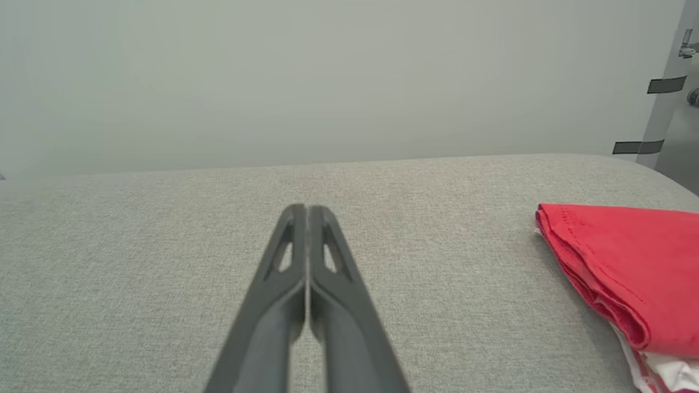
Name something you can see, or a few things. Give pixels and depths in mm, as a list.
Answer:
- garment [687, 282]: 277 mm

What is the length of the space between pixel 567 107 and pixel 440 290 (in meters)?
0.460

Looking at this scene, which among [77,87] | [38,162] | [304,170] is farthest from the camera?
[38,162]

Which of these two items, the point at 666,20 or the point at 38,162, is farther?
the point at 38,162

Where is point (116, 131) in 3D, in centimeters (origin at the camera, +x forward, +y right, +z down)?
(70.0, -41.6, -11.6)

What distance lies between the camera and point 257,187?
17.53 inches

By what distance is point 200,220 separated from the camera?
0.381 metres

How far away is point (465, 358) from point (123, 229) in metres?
0.308

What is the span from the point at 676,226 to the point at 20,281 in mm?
501

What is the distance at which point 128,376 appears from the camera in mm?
244

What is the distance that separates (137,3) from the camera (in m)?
0.581

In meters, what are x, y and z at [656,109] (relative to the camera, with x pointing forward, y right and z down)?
(0.638, 0.430, -0.124)

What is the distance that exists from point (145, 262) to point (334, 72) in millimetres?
407

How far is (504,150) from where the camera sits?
0.678 meters

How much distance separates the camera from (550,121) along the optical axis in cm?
65.3

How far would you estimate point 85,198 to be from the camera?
0.433m

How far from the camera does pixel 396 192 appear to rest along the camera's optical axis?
42.8 centimetres

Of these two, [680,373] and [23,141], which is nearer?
[680,373]
